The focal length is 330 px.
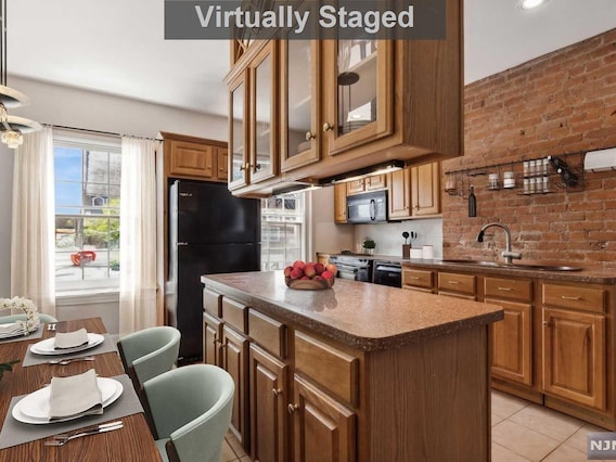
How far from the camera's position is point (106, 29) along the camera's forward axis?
102 inches

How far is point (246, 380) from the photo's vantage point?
1821 mm

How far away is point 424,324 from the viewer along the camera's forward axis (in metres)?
1.15

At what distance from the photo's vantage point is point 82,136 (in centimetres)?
356

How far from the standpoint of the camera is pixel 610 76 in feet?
8.46

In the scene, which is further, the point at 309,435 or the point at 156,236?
the point at 156,236

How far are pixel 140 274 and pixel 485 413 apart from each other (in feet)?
11.4

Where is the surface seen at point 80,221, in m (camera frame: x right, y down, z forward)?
(-2.54, -0.10, 3.71)

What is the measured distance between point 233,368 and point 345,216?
3.40m

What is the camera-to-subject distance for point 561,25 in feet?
8.36

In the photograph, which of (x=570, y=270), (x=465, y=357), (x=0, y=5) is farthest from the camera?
(x=570, y=270)

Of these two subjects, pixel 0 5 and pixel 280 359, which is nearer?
pixel 280 359

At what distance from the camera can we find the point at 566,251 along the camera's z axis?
2799mm

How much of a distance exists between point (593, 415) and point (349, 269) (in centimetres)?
256

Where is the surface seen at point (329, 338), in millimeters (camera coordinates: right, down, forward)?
(77, 394, 1221)

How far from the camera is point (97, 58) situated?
9.77 feet

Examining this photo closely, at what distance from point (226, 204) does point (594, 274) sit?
3.18 m

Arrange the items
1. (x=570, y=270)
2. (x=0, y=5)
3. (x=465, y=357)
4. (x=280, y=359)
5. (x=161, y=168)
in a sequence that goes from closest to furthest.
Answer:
1. (x=465, y=357)
2. (x=280, y=359)
3. (x=0, y=5)
4. (x=570, y=270)
5. (x=161, y=168)

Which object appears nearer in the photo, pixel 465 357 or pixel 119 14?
pixel 465 357

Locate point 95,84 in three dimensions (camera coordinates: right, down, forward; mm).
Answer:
(-2212, -1531, 3466)

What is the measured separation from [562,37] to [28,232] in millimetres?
5015

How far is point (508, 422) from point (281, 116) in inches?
99.2

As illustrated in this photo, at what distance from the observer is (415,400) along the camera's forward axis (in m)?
1.14
